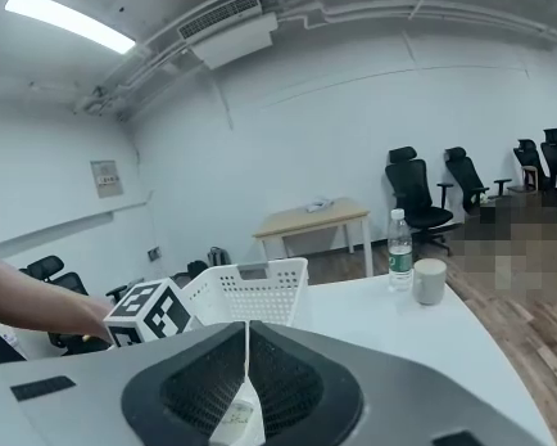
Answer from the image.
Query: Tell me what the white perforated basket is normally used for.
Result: It is normally used for storing or carrying small items.
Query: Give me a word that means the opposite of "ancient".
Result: A word that means the opposite of "ancient" is "modern".
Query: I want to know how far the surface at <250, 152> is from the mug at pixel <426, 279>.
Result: 2.43 meters
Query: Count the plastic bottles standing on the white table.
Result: Just one.
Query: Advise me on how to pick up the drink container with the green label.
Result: Grip it gently around the middle and keep it upright so that it doesn't get crushed or tip over.
